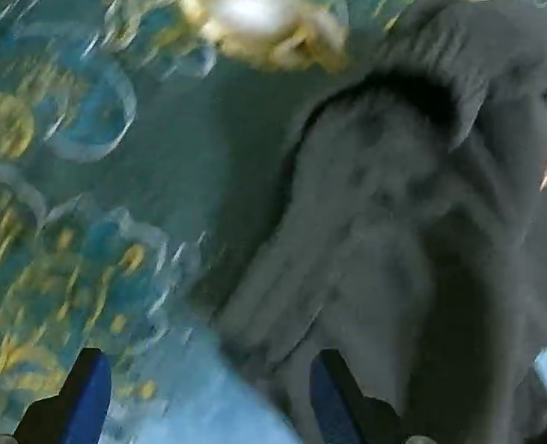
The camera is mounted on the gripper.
* **depth of point 20,341:** 0.227 m
* **point 500,241 camera depth:** 0.226 m
* **distance from camera to point 191,161:** 0.263 m
* **distance from camera to point 219,54:** 0.274 m
